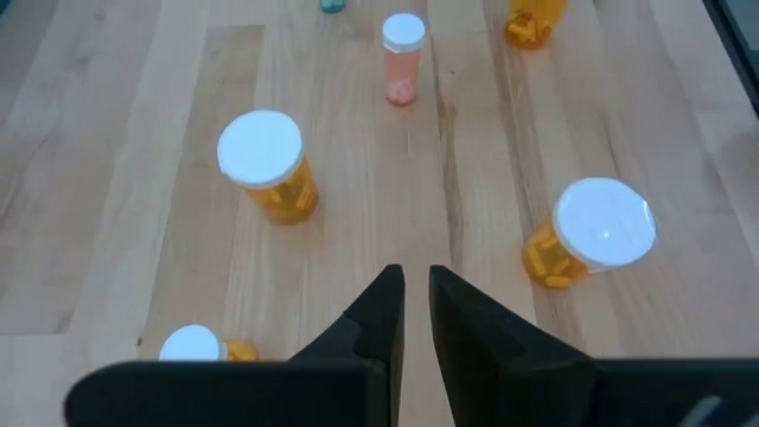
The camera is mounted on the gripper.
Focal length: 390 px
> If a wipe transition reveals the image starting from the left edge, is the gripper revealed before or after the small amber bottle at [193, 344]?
After
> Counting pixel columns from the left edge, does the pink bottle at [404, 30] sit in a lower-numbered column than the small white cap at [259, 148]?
No
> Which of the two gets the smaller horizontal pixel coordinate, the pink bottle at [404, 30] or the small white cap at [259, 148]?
The small white cap
